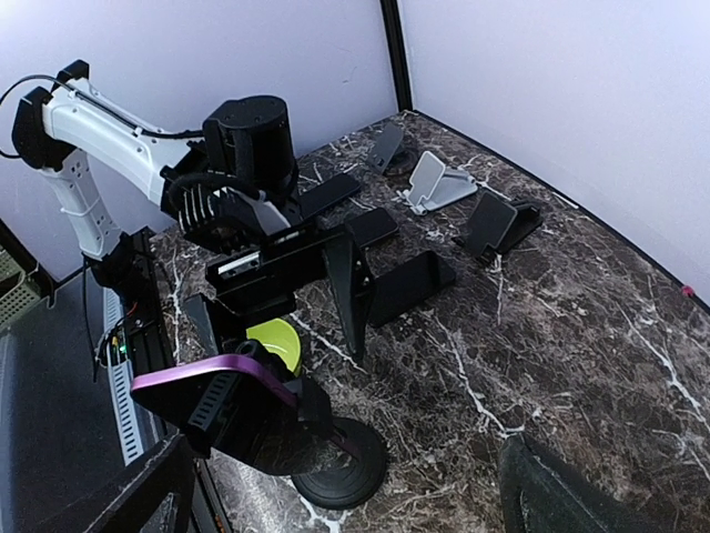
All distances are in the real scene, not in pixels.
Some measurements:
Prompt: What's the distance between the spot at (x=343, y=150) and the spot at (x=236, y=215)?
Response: 66.4 centimeters

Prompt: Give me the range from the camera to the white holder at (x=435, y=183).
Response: 60.3 centimeters

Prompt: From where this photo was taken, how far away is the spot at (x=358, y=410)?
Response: 44.2 centimeters

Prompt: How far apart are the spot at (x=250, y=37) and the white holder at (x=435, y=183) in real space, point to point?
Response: 48.8 centimeters

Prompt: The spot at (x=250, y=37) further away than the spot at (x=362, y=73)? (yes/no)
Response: no

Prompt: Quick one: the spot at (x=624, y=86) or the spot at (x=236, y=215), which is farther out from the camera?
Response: the spot at (x=624, y=86)

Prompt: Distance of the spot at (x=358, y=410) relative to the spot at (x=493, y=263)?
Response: 29.2 centimeters

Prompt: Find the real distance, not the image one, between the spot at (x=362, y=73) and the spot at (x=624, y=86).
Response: 61.4 centimeters

